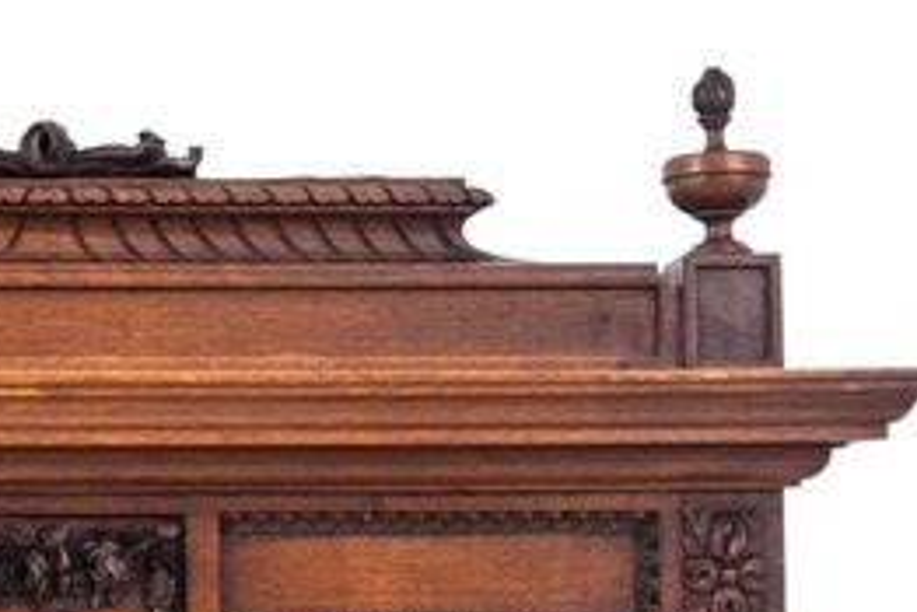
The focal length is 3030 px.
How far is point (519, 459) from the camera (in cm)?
186.6
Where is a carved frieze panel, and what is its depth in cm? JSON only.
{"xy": [442, 575], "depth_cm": 188.1}
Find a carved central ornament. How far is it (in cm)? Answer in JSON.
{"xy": [50, 159], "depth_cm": 195.9}
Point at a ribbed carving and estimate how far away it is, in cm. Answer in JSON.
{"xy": [47, 222], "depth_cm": 194.5}
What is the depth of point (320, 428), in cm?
184.2
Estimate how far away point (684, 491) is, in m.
1.876
